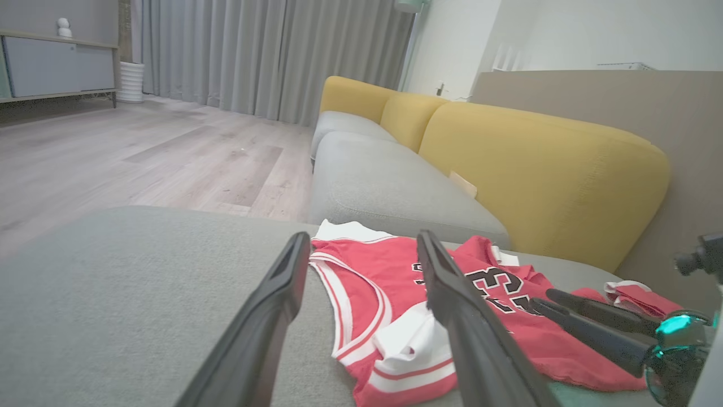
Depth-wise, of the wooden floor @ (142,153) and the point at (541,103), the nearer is the point at (541,103).
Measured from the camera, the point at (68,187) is 1.046 m away.
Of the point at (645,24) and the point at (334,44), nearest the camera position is the point at (645,24).
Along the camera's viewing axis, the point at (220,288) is 0.286 m out.
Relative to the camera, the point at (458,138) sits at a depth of 1.274 m.
